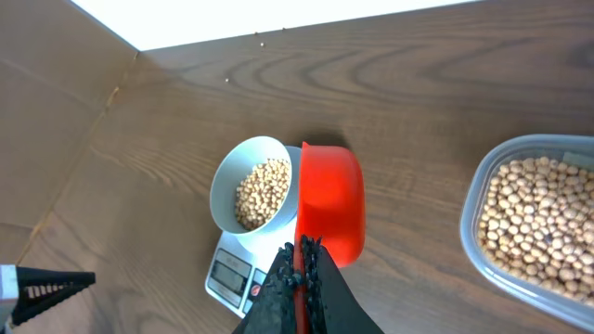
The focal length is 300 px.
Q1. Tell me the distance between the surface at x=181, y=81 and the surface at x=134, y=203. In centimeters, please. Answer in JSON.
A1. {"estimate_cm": 30.1}

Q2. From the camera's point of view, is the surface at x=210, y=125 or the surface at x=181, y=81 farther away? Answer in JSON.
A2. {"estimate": "surface at x=181, y=81"}

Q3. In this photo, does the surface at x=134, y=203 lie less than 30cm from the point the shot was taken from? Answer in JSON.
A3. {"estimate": false}

